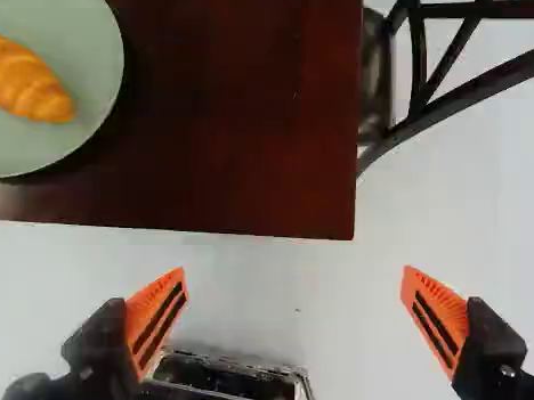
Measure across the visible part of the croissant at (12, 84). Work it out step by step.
Real size ≈ 6.8 cm
Endpoints: (2, 109), (29, 49)
Size in the image = √((29 − 2)² + (109 − 49)²) = 66 px
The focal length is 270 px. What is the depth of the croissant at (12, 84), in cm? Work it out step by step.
Distance from the camera = focal length × real size / size in the image = 270 × 6.8 / 66 = 27.8 cm
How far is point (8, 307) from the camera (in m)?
0.884
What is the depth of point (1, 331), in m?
0.877
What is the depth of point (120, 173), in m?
0.309
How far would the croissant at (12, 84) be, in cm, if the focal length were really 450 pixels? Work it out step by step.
Distance from the camera = focal length × real size / size in the image = 450 × 6.8 / 66 = 46.4 cm
